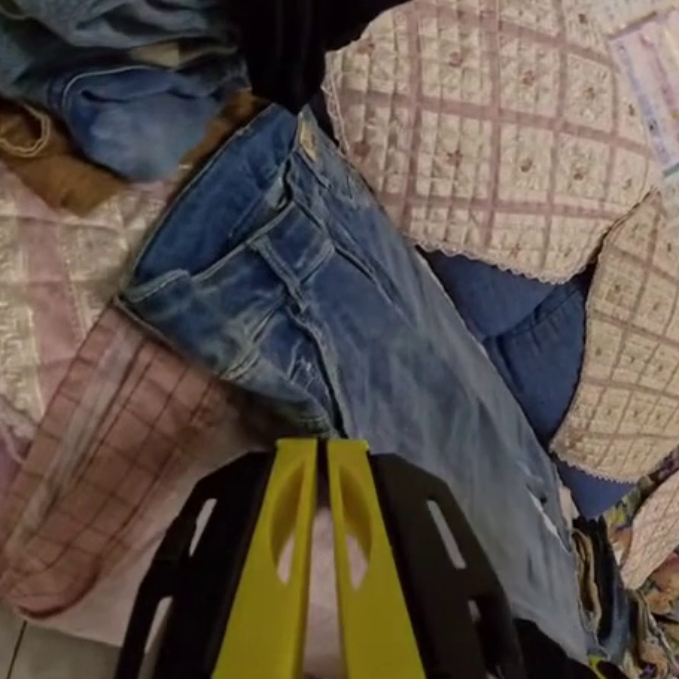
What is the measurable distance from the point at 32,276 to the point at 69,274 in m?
0.027

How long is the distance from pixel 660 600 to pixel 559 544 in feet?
8.810

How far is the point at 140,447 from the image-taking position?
0.827ft

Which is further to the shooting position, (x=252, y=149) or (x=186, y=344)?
(x=252, y=149)

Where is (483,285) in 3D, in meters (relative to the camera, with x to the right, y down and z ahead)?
(0.393, -0.160, 1.135)

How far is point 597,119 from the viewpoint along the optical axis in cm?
96.8

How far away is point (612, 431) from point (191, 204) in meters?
1.754

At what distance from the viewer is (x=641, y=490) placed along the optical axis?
78.31 inches

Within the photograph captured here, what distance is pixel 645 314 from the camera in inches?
51.65

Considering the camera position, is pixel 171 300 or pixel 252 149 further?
pixel 252 149

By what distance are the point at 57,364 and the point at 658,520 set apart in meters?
3.047

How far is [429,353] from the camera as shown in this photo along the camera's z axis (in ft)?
2.022

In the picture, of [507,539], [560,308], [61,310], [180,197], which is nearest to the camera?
[61,310]

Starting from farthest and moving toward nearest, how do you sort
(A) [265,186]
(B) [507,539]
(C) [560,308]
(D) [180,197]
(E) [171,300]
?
(C) [560,308]
(B) [507,539]
(A) [265,186]
(D) [180,197]
(E) [171,300]

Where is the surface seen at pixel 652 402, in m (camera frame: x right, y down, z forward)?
(1.354, 0.198, 1.516)

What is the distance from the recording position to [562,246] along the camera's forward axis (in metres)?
1.125

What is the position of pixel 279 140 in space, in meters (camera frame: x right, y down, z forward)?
(-0.083, -0.291, 0.584)

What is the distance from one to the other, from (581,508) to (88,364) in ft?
7.169

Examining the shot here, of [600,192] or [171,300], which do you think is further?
[600,192]

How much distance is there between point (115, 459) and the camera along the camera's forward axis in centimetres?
23.9

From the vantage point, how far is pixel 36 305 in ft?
0.753

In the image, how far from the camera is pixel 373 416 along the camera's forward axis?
1.454ft

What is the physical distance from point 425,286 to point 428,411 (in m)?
0.400
